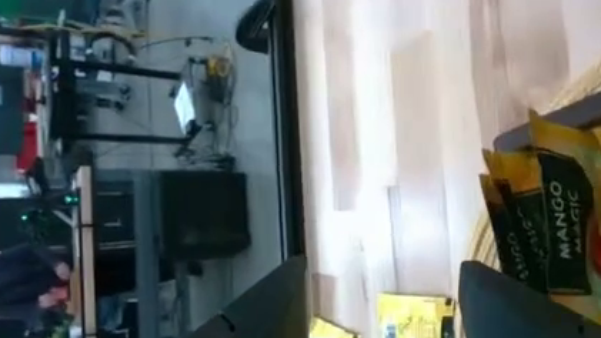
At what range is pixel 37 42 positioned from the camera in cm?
288.4

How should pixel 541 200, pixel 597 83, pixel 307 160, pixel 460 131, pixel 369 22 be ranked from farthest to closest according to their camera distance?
pixel 307 160 → pixel 369 22 → pixel 460 131 → pixel 597 83 → pixel 541 200

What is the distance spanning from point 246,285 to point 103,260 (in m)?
0.830

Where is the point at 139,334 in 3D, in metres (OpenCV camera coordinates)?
(-0.936, 0.971, 2.747)

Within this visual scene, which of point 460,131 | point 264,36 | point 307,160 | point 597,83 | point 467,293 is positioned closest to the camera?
point 467,293

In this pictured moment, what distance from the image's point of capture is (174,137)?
344.9 cm

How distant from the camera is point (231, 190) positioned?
2.725m

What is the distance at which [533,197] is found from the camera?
0.461ft

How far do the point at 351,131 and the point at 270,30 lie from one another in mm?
160

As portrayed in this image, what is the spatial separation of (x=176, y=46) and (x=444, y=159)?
3.629 m

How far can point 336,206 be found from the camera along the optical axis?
0.387 m

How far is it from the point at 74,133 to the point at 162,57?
3.158 ft

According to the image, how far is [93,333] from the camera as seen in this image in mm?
2593

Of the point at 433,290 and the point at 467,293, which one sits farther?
the point at 433,290

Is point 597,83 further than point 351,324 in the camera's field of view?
No

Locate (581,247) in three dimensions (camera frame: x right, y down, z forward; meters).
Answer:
(0.085, 0.024, 0.130)

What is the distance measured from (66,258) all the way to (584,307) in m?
3.291

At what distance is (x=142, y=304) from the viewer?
272.0 cm

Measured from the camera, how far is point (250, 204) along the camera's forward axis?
2730 millimetres

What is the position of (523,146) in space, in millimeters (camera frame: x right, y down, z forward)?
(78, -8, 156)

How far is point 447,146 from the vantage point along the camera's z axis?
0.910 ft

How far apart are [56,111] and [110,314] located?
128.0 centimetres
